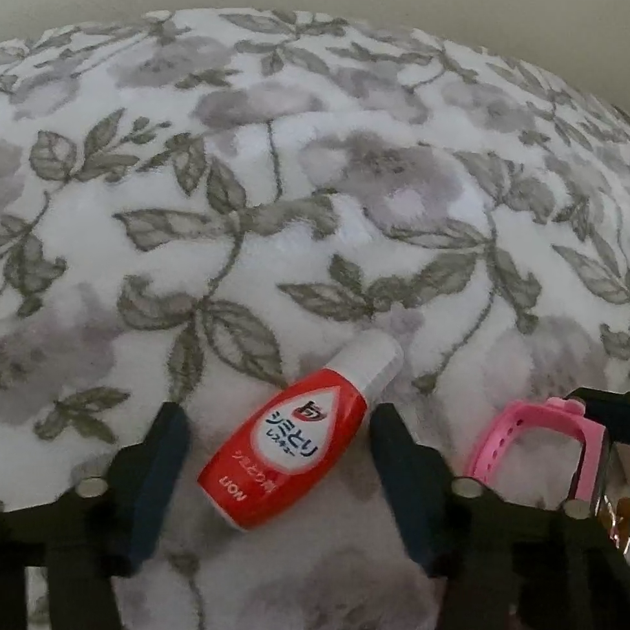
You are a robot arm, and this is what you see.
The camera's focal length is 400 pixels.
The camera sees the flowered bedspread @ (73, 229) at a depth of 154 millimetres.
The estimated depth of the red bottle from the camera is 105 millimetres.
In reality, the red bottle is 26 millimetres wide.
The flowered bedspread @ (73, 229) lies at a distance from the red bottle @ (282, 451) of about 126 millimetres.
